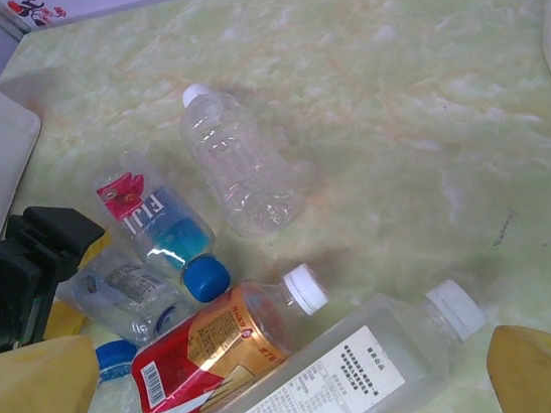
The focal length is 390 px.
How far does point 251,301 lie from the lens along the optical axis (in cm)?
24.3

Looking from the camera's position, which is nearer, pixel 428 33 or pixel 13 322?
pixel 13 322

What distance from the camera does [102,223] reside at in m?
0.406

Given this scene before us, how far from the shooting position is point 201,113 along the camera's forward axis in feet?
1.060

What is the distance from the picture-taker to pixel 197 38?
46.8 centimetres

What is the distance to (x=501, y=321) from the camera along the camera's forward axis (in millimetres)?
231

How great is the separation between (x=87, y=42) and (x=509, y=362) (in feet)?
2.150

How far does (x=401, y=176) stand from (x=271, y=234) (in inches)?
4.35

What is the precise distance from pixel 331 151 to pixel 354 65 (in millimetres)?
90

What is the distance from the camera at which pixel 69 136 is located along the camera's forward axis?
1.627 ft

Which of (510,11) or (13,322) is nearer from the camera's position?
(13,322)

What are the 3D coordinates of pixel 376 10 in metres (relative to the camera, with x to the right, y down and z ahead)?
(0.097, -0.189, 0.369)

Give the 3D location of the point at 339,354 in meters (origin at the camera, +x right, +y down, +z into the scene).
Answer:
(0.034, 0.077, 0.206)

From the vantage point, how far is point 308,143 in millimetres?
340

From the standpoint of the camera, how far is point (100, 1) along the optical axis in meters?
0.619

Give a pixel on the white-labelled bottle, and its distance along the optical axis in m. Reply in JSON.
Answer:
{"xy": [331, 388], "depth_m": 0.201}

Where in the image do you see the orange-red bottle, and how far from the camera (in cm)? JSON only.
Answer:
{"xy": [211, 353], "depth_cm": 23.6}

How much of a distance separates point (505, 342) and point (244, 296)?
176 mm

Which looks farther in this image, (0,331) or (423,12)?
(423,12)
